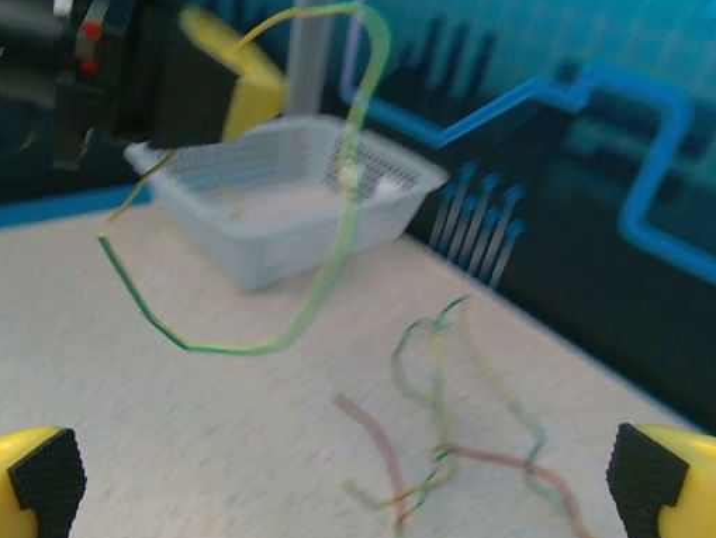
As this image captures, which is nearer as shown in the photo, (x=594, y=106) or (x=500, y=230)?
(x=594, y=106)

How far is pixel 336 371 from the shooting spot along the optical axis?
54.4 centimetres

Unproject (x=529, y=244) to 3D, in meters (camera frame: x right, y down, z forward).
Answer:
(0.211, -0.031, 0.686)

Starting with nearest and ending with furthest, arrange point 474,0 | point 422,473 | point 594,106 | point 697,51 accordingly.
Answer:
point 422,473
point 697,51
point 594,106
point 474,0

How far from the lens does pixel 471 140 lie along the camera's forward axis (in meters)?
0.713

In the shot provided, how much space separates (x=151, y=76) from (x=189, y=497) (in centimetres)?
30.4

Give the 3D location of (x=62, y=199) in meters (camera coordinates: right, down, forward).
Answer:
(-0.405, -0.095, 0.733)

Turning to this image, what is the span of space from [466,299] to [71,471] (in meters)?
0.632

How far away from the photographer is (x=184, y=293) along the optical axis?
0.599 meters

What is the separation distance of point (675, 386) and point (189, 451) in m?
0.500

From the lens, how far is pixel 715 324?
1.821ft

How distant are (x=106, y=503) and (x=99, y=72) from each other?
310mm

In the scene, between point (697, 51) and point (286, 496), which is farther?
point (697, 51)

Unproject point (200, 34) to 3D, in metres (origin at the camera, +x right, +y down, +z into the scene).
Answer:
(-0.071, -0.105, 0.241)

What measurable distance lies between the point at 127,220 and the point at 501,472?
53.4cm

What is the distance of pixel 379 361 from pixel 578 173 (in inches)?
12.01

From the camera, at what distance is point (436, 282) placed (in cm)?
71.6

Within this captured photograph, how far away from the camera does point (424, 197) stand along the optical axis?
0.742 metres

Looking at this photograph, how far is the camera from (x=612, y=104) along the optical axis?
57.5 cm

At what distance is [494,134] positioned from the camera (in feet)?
2.251

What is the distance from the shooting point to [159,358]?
1.685 ft

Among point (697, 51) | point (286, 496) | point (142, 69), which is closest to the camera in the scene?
point (142, 69)
